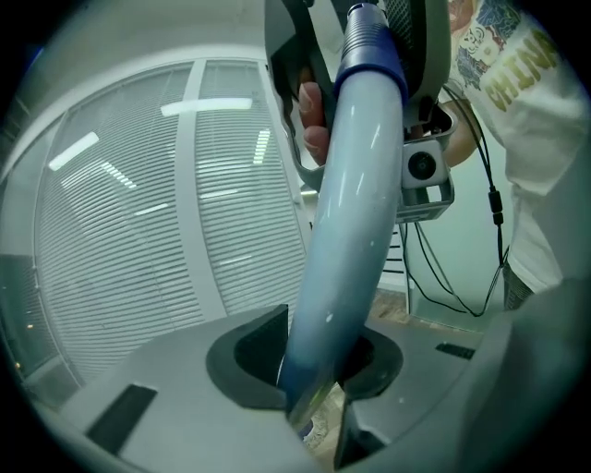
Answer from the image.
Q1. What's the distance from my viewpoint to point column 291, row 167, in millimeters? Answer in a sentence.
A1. The estimated depth of point column 291, row 167 from the camera is 644 millimeters.

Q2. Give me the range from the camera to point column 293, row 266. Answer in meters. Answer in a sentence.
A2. Point column 293, row 266 is at a depth of 0.608 meters.

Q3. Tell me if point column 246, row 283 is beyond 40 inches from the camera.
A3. no

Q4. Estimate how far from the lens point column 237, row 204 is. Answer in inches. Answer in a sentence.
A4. The distance between the lens and point column 237, row 204 is 21.1 inches.

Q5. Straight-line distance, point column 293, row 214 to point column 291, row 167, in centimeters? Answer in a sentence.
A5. The straight-line distance between point column 293, row 214 and point column 291, row 167 is 23.9 centimeters.

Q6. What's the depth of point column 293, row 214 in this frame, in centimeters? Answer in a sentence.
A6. The camera sees point column 293, row 214 at a depth of 63.2 centimeters.

